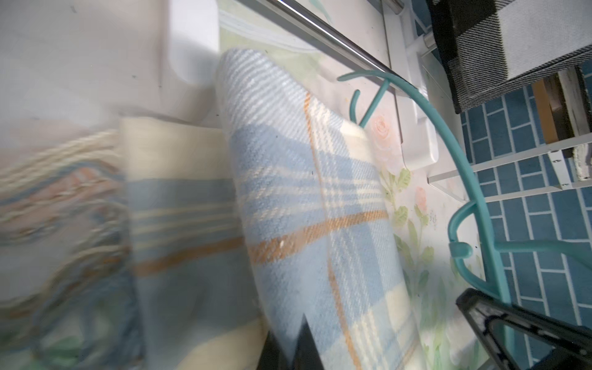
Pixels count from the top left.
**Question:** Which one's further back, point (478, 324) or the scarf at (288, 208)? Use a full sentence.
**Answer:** Between point (478, 324) and the scarf at (288, 208), the greater distance from the camera belongs to point (478, 324).

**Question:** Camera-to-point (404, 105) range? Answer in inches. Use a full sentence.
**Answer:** The z-distance from the camera to point (404, 105) is 14.0in.

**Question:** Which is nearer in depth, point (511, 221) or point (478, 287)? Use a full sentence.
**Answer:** Comparing point (511, 221) and point (478, 287), the smaller distance from the camera belongs to point (478, 287).

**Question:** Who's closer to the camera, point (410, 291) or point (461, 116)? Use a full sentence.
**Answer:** Of point (410, 291) and point (461, 116), the one in front from the camera's view is point (410, 291).

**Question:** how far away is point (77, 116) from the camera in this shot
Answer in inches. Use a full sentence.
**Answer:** Along the camera's viewing axis, point (77, 116) is 5.0in out.

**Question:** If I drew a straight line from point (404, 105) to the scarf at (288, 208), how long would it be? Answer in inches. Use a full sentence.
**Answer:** A straight line from point (404, 105) to the scarf at (288, 208) would be 14.4in long.

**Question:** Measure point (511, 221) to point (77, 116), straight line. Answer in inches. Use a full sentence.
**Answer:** A string stretched from point (511, 221) to point (77, 116) would measure 32.5in.

